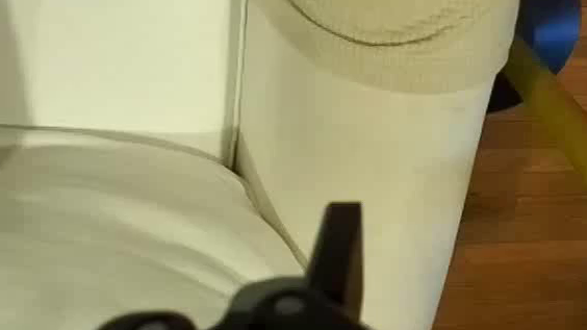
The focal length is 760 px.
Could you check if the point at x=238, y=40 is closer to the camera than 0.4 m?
Nope
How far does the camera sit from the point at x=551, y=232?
Roughly 1.940 m.
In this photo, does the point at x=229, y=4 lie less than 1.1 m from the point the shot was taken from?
Yep
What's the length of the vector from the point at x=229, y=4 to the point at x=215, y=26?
Best guess: 0.028 m.
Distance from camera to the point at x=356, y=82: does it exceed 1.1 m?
Nope
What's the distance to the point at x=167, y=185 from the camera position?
Close to 0.808 m.
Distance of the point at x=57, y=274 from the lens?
Roughly 0.694 m.
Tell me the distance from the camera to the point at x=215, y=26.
Around 0.819 m.
